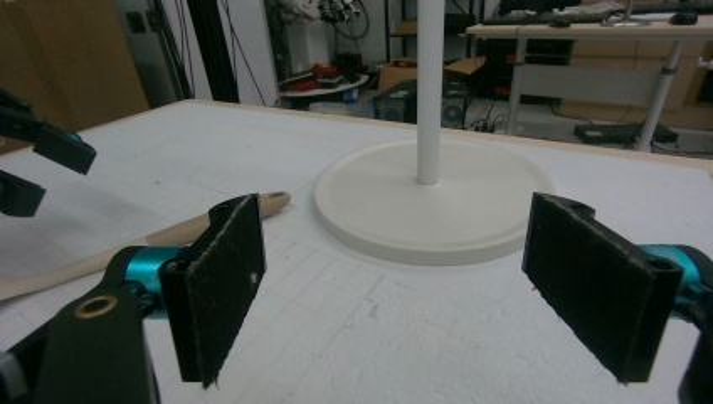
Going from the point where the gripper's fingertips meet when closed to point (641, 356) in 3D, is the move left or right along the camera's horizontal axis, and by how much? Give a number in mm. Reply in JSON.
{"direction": "right", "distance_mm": 43}

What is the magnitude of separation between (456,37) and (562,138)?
144.3 cm

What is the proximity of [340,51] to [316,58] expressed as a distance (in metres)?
0.540

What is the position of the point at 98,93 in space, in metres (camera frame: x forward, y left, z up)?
(1.696, 1.209, 0.504)

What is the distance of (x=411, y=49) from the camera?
3409 millimetres

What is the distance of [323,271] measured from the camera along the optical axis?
0.251 metres

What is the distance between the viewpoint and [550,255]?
0.300 feet

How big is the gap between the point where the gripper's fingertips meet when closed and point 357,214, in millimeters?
177

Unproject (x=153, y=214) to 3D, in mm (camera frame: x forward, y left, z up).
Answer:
(339, 189, -13)

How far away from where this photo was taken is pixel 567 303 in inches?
3.35

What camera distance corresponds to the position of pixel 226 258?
0.246 ft

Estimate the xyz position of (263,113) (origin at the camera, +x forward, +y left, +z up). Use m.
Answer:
(0.605, 0.155, 0.145)

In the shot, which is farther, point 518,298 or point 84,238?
point 84,238

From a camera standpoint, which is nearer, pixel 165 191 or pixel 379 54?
pixel 165 191

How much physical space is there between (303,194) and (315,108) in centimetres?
264.6

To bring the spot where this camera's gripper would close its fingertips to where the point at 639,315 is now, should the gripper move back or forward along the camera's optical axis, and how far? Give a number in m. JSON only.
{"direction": "back", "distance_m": 0.048}

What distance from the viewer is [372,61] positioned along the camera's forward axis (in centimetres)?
351.1

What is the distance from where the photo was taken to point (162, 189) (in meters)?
0.385

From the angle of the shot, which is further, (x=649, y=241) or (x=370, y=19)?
(x=370, y=19)

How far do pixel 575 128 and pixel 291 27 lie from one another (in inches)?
88.60

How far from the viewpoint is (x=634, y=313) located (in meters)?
0.065

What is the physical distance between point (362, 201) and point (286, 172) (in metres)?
0.125

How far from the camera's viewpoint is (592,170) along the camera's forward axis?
34.5 cm

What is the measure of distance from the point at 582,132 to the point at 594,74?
1.475 feet

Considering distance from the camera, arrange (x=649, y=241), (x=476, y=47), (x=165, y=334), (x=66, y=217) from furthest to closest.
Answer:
(x=476, y=47) > (x=66, y=217) > (x=649, y=241) > (x=165, y=334)

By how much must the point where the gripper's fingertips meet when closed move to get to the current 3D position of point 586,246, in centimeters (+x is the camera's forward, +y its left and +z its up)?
(-3.4, -4.1, -0.3)

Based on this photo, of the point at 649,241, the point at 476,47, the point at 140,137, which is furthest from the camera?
the point at 476,47
